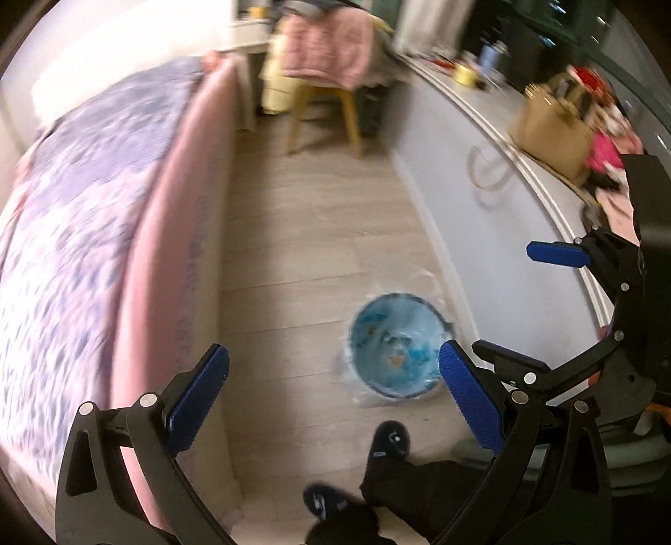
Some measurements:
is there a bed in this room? yes, there is
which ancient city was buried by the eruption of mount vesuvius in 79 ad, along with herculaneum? pompeii
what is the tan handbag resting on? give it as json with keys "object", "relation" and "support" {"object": "tan handbag", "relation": "on", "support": "windowsill"}
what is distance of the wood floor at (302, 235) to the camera I'd estimate 39.9 inches.
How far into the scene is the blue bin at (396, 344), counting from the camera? Approximately 27.4 inches.
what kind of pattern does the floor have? wood-grain planks
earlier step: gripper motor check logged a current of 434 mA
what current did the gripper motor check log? 434 mA
